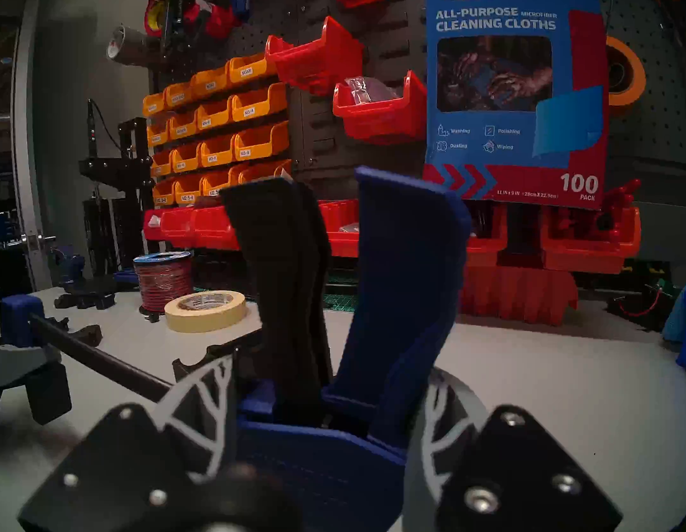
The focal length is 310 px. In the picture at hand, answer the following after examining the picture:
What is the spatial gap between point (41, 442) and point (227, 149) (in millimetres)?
604

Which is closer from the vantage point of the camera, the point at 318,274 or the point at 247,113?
the point at 318,274

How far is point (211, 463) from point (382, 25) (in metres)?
0.645

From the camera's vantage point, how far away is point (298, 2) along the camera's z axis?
549 mm

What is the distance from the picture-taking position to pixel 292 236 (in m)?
0.088

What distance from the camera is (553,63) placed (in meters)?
0.258

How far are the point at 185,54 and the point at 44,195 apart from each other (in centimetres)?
153.7

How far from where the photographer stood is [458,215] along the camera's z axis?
7.3 centimetres

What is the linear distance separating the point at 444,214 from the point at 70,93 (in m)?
1.816

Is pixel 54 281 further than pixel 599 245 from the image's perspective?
Yes

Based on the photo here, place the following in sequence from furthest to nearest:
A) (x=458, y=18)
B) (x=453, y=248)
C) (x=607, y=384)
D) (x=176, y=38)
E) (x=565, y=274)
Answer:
(x=176, y=38)
(x=565, y=274)
(x=458, y=18)
(x=607, y=384)
(x=453, y=248)

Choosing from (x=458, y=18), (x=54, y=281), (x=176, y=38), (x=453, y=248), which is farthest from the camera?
(x=54, y=281)

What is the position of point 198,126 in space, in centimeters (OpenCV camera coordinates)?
(-30.6, -30.2, 62.1)

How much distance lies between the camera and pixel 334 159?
594 millimetres

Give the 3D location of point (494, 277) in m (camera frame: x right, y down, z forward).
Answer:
(0.193, 0.014, 0.394)

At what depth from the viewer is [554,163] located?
0.934 ft

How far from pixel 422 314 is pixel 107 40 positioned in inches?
62.50

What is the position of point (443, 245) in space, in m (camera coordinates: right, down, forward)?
(0.024, -0.005, 0.075)

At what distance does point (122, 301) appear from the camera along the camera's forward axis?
1.718 feet

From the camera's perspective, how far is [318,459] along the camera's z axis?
89 mm

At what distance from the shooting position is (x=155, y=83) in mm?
749

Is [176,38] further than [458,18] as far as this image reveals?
Yes

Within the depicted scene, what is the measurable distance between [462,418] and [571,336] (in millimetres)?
364
